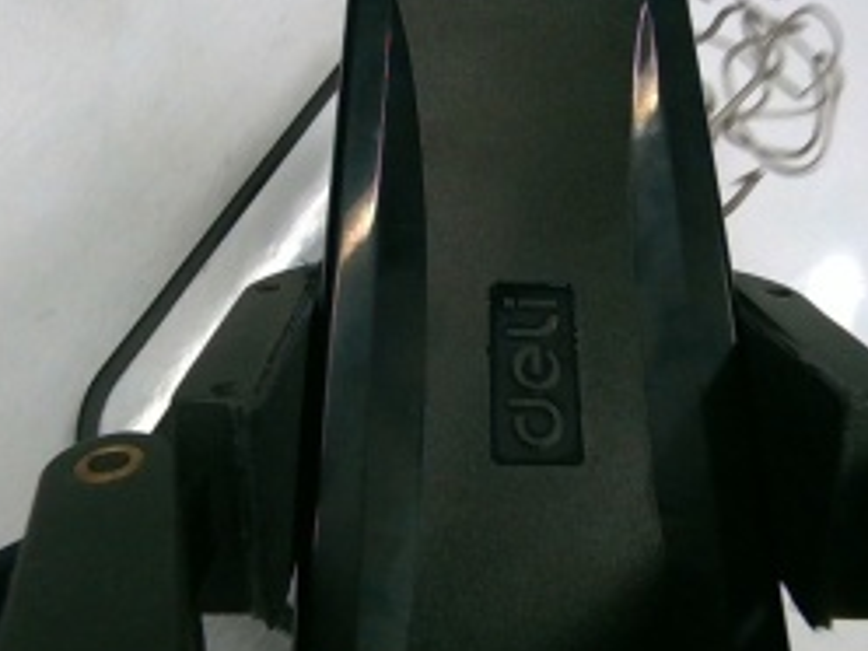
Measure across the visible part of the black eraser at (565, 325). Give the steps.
Actual span ≈ 4.3 cm
Opposite edges: (323, 325), (733, 325)
Span in the image = 733 - 323 = 410 px
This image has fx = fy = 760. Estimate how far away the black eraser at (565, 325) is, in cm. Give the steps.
Depth = focal length · actual span / span in the image = 760 · 4.3 / 410 = 8.0 cm
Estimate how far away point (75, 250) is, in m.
0.138
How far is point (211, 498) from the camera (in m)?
0.065
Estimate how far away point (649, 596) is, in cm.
6.9
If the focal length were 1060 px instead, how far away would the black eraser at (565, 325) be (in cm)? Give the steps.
Depth = focal length · actual span / span in the image = 1060 · 4.3 / 410 = 11.1 cm
